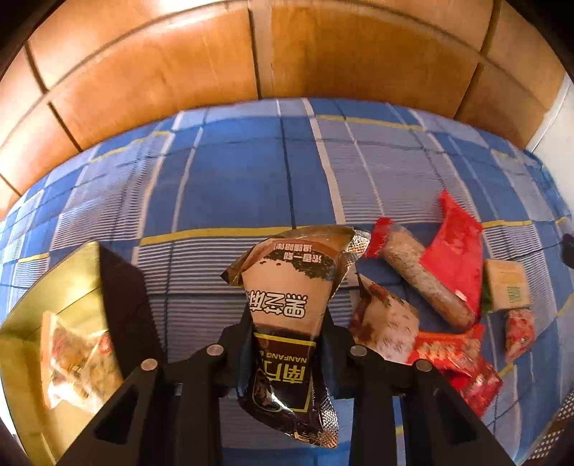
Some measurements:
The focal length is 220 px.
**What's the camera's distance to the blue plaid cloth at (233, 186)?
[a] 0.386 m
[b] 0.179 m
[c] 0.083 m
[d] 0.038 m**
[b] 0.179 m

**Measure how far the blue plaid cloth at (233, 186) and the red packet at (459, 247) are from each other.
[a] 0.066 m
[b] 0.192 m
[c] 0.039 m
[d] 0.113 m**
[b] 0.192 m

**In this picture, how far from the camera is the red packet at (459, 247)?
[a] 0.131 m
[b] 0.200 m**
[a] 0.131 m

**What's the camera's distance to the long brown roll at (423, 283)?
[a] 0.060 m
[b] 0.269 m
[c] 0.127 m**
[c] 0.127 m

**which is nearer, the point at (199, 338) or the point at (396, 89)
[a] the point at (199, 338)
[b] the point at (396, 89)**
[a] the point at (199, 338)

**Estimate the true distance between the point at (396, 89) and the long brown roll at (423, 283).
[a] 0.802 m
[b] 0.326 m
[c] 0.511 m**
[b] 0.326 m

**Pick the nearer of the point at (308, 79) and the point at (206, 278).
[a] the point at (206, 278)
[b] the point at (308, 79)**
[a] the point at (206, 278)

